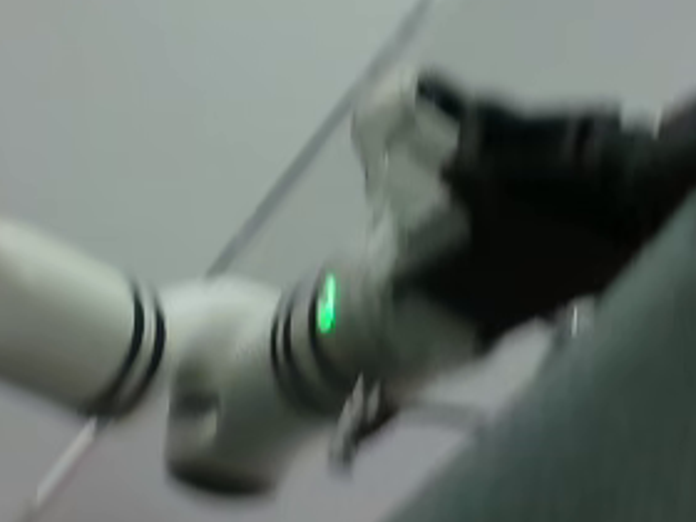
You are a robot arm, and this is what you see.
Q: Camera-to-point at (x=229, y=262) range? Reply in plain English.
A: The camera is separated from the point at (x=229, y=262) by 33 inches.
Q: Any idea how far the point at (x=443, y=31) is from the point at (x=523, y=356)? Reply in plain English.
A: The segment joining the point at (x=443, y=31) and the point at (x=523, y=356) has a length of 8 inches.
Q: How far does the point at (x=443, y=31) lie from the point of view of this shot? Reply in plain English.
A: The photo places the point at (x=443, y=31) at a depth of 35 inches.
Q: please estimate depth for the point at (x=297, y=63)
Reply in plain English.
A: From where the picture was taken, the point at (x=297, y=63) is about 34 inches away.
